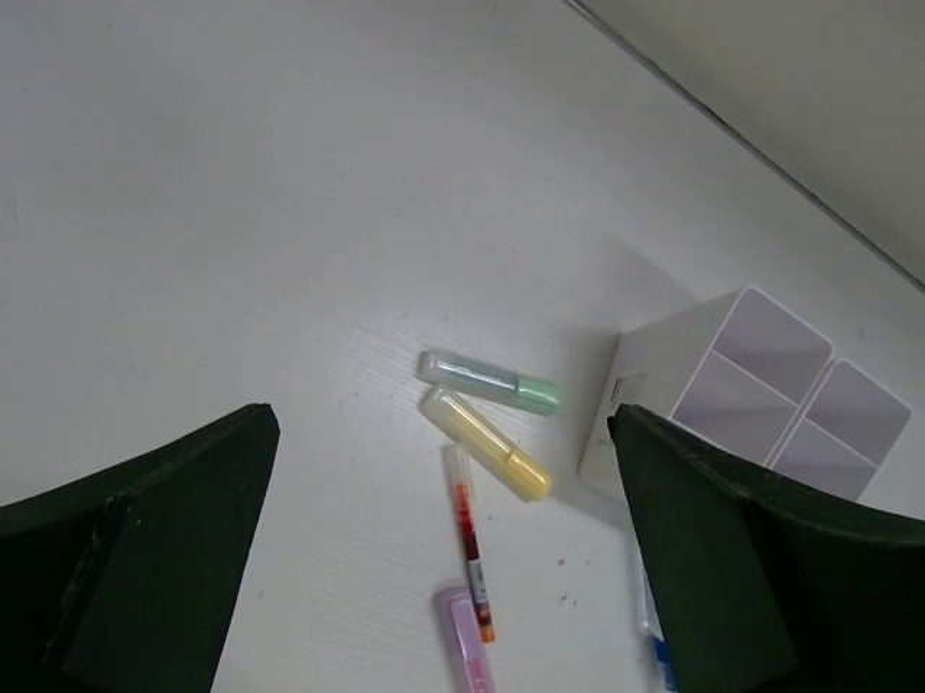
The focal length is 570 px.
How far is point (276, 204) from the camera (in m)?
0.395
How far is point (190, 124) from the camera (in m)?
0.381
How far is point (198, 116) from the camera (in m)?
0.384
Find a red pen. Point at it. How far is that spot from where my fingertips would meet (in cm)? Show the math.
Where the fingertips would meet: pixel (444, 416), depth ≈ 14.9 cm
Red pen: pixel (457, 461), depth ≈ 41.5 cm
Ahead = object depth − fingertip depth = 41.5 − 14.9 = 26.6 cm
Right of the fingertips ≈ -0.1 cm
Down from the fingertips ≈ 6.2 cm
Straight-line distance = √(ahead² + right² + down²) = √(26.6² + (-0.1)² + 6.2²) = 27.3 cm
